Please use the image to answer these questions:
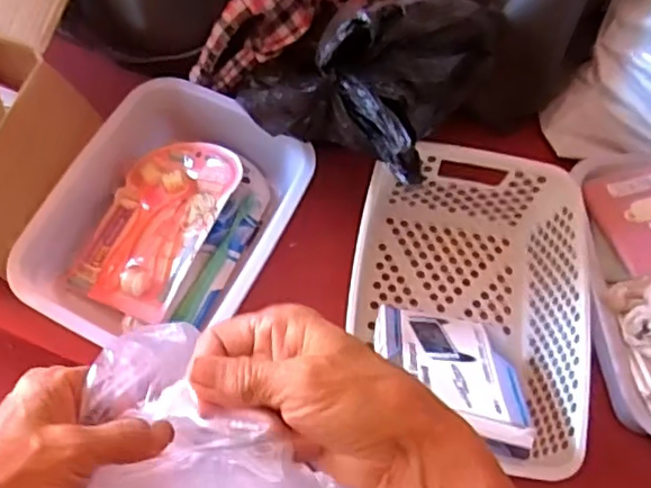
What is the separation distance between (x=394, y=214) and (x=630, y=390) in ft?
0.90

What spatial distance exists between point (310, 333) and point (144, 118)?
487mm

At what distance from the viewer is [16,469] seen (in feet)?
0.85

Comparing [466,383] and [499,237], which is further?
[499,237]

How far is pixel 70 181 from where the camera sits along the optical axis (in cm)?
62.7

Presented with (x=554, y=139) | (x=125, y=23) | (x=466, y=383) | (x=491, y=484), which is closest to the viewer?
(x=491, y=484)

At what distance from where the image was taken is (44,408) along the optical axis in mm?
289

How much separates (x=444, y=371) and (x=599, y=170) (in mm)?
288

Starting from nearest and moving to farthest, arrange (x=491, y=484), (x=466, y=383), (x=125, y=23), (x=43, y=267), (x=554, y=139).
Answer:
1. (x=491, y=484)
2. (x=466, y=383)
3. (x=43, y=267)
4. (x=125, y=23)
5. (x=554, y=139)

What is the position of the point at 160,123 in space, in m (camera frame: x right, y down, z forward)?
(-0.188, -0.136, 0.730)

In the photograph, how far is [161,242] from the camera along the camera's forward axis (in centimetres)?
64.5

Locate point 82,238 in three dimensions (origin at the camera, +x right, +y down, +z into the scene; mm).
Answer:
(-255, -6, 662)

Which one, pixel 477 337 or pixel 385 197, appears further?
pixel 385 197

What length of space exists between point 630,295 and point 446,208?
7.69 inches

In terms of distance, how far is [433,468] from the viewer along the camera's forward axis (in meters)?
0.28

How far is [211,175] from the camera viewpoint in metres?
0.68

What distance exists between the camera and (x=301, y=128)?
60.7 centimetres

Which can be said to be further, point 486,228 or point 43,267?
point 486,228

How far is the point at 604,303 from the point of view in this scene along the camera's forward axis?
2.068 feet

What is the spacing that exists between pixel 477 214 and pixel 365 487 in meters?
0.48

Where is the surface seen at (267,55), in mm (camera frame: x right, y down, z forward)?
(-65, -198, 704)

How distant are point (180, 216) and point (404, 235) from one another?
239mm

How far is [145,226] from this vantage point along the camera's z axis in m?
0.66
